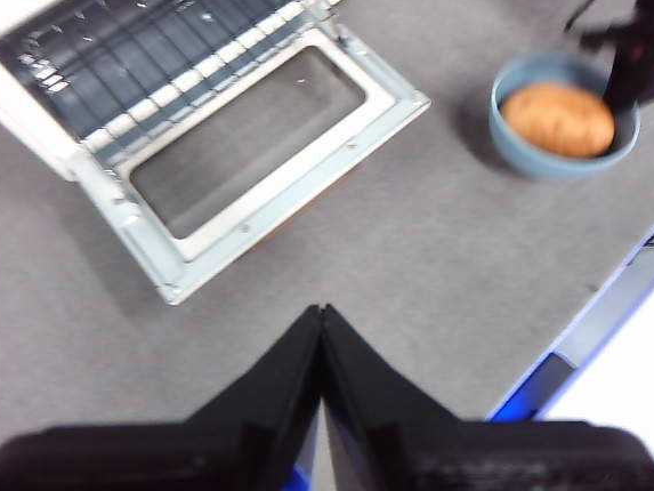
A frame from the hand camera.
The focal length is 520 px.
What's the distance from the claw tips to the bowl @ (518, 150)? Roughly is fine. 38 centimetres.
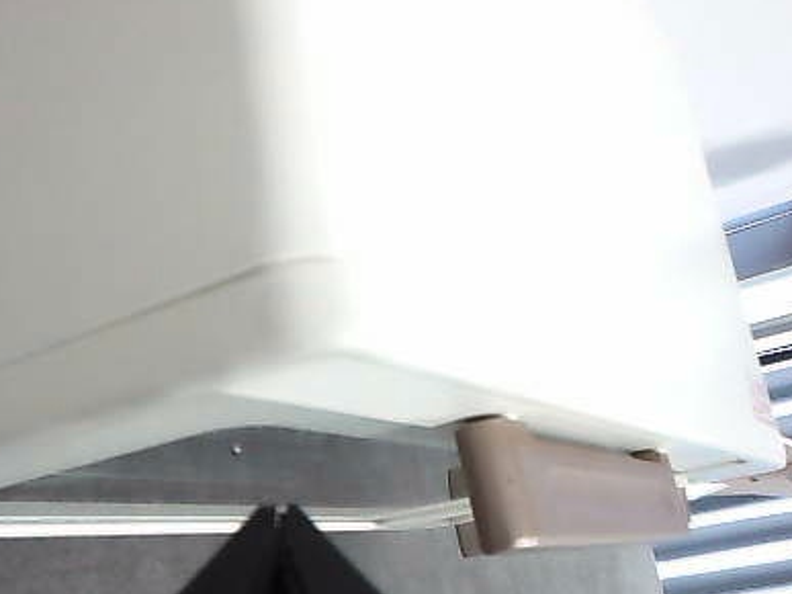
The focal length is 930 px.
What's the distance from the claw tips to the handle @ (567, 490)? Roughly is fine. 11 centimetres.
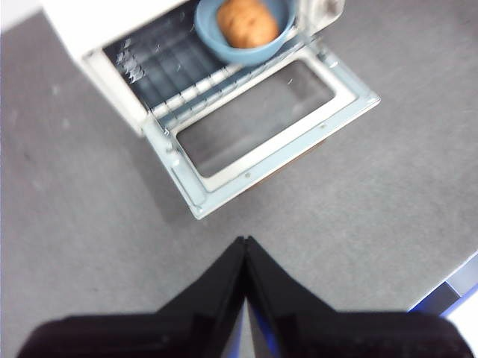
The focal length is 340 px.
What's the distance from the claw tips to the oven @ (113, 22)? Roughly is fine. 31 centimetres.
